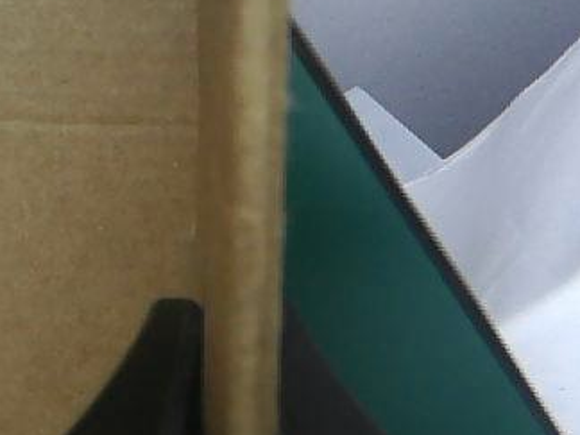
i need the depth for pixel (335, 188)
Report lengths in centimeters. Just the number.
17.8
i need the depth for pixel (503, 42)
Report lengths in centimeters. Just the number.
85.0
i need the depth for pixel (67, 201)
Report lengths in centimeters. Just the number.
17.5
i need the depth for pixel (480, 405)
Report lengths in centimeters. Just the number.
18.9
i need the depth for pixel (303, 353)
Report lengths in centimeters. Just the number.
10.4
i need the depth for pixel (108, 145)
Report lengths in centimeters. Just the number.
17.3
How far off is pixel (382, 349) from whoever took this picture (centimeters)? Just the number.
18.6
